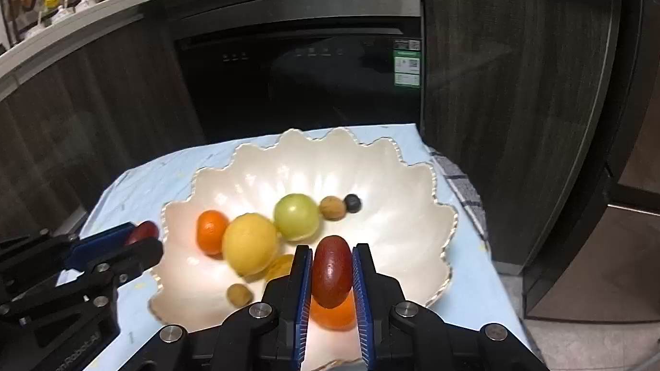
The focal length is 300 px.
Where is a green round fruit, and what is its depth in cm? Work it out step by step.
Pixel: (296, 214)
Endpoints: (273, 217), (319, 217)
Size in pixels = 319 − 273 = 46 px
Physical size ≈ 4.5 cm
Distance = focal length × physical size ÷ size in pixels = 300 × 4.5 ÷ 46 = 29.3 cm
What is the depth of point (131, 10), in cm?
50.2
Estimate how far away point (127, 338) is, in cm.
22.2
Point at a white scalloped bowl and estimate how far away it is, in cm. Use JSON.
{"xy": [408, 231], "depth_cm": 27.3}
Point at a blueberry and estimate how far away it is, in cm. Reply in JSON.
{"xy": [351, 201], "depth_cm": 32.2}
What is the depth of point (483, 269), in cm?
24.4
